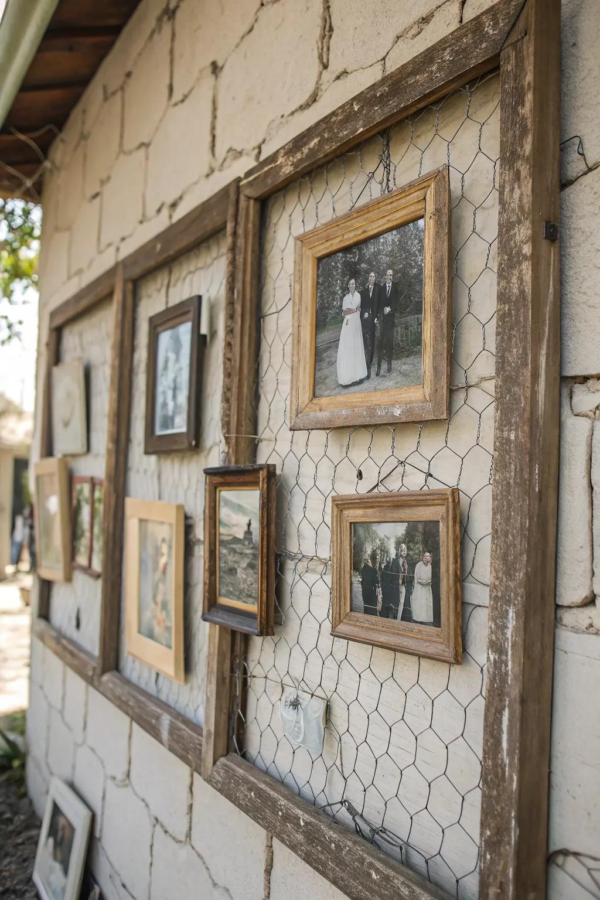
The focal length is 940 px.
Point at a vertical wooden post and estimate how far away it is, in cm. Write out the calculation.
Pixel: (115, 470)
Endpoints: (104, 671), (122, 268)
Apparent size = √((122 - 104)² + (671 - 268)²) = 403 px
Real size ≈ 83.7 cm
Distance = focal length · real size / apparent size = 940 · 83.7 / 403 = 195.2 cm
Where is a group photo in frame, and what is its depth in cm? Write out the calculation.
Pixel: (374, 312)
Endpoints: (347, 425), (405, 186)
Apparent size = √((405 - 347)² + (425 - 186)²) = 246 px
Real size ≈ 30.8 cm
Distance = focal length · real size / apparent size = 940 · 30.8 / 246 = 117.7 cm
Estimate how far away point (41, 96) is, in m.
2.331
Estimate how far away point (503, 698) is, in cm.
97.5
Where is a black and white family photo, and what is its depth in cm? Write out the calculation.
Pixel: (371, 314)
Endpoints: (351, 391), (392, 229)
Apparent size = √((392 - 351)² + (391 - 229)²) = 167 px
Real size ≈ 21.1 cm
Distance = focal length · real size / apparent size = 940 · 21.1 / 167 = 118.8 cm
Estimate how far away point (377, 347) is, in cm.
116.6
